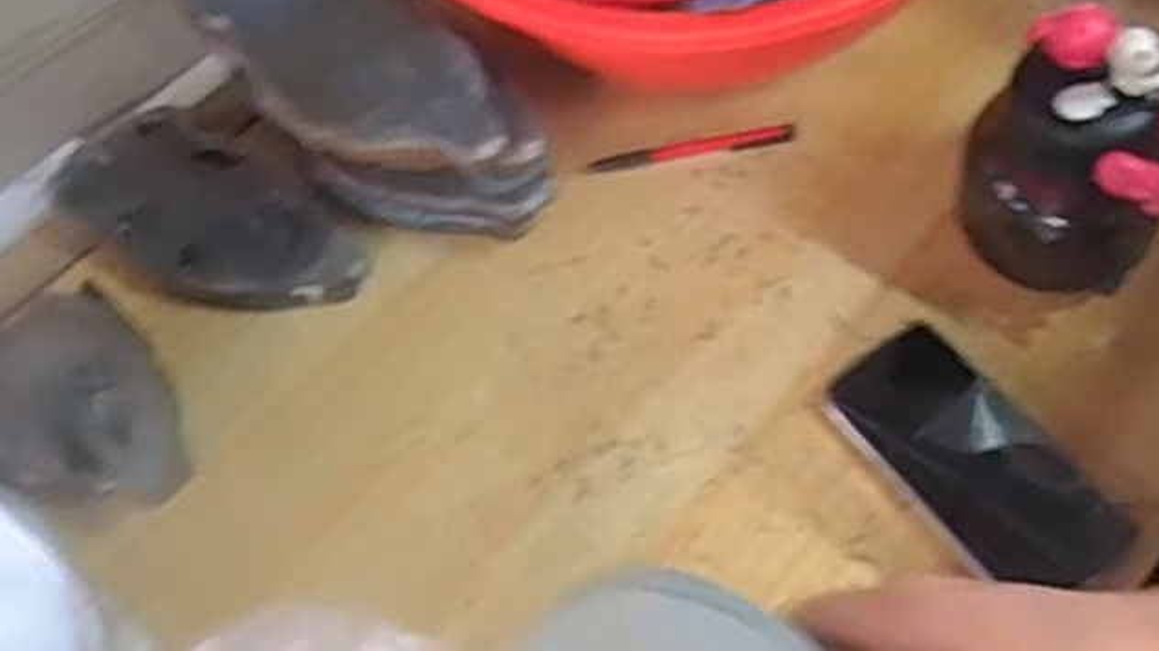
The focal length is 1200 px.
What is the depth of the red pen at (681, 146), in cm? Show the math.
Opposite edges: (586, 166), (797, 130)
Real span across the line of sight: about 13.5 cm
Span in pixels = sqrt((797 - 586)^2 + (166 - 130)^2) = 214 px
Depth = focal length * real span / span in pixels = 1200 * 13.5 / 214 = 75.7 cm
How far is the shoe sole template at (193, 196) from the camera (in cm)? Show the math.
Opposite edges: (117, 126), (351, 298)
Real span across the line of sight: about 17.8 cm
Span in pixels = sqrt((351 - 117)^2 + (298 - 126)^2) = 290 px
Depth = focal length * real span / span in pixels = 1200 * 17.8 / 290 = 73.7 cm
